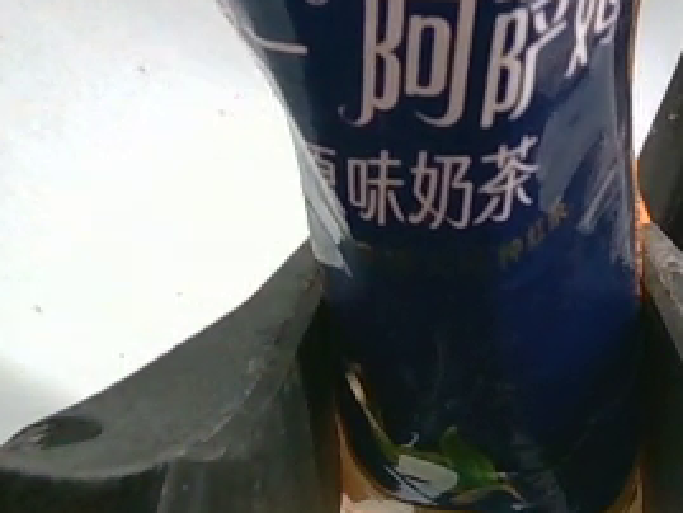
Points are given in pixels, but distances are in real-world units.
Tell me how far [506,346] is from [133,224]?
21.5 centimetres

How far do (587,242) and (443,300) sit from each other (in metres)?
0.02

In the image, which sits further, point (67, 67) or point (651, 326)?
point (67, 67)

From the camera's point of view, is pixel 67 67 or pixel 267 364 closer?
pixel 267 364

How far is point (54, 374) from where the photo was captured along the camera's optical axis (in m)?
0.29

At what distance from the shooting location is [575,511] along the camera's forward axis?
0.414 feet

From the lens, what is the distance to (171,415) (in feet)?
0.28

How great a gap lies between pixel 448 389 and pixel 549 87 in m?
0.04

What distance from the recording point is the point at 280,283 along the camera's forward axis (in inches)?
4.81

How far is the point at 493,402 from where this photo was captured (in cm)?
11.2

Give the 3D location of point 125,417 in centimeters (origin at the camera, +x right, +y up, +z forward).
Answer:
(-1.7, -1.2, 8.5)

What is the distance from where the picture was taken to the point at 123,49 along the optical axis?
315 mm

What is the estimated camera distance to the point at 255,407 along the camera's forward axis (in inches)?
3.51

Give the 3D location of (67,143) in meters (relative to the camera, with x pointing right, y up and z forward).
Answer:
(-0.079, 0.034, 0.305)

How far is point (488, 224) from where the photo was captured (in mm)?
93

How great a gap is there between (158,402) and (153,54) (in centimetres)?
24.5

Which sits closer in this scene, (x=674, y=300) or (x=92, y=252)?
(x=674, y=300)
